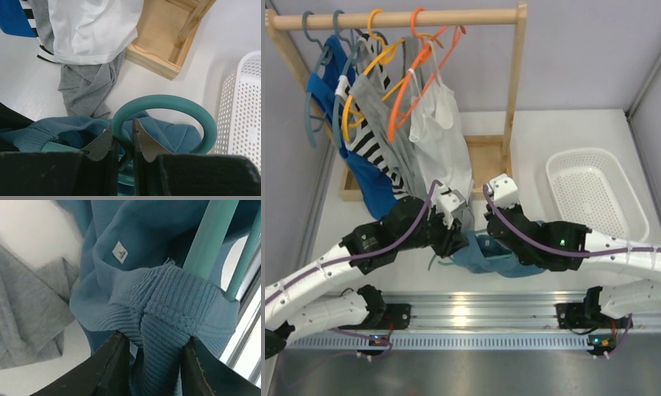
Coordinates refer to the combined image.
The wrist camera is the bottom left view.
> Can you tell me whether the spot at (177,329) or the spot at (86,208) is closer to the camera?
the spot at (177,329)
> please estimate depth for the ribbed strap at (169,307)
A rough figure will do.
12cm
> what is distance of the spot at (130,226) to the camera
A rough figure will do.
25cm
